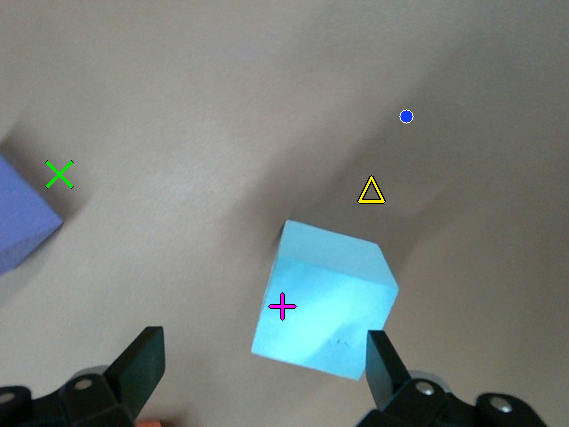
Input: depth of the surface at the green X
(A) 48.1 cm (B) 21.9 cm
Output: (B) 21.9 cm
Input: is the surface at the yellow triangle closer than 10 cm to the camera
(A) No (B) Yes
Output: (A) No
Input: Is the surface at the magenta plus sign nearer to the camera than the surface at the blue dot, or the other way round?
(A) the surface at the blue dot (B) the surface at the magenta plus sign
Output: (B) the surface at the magenta plus sign
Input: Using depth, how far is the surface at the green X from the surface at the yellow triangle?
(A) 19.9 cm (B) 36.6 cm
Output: (A) 19.9 cm
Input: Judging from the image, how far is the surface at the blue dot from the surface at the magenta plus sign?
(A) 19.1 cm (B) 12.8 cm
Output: (B) 12.8 cm
